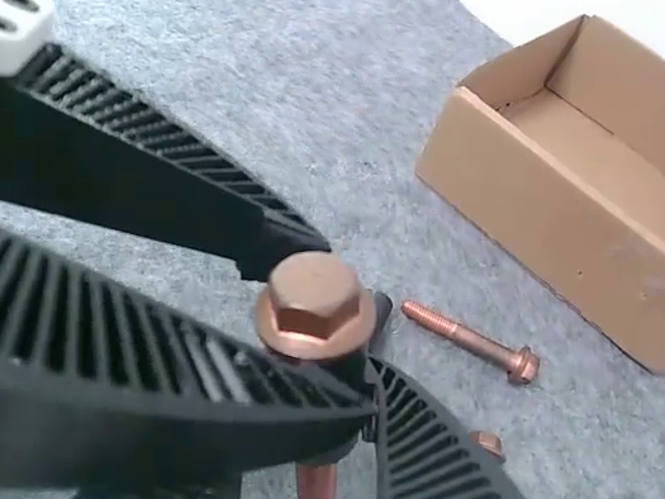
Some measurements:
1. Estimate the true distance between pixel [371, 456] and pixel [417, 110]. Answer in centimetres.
24.9
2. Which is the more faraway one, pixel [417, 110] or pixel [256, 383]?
pixel [417, 110]
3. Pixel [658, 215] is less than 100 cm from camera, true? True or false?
True
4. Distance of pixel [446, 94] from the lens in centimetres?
42.9
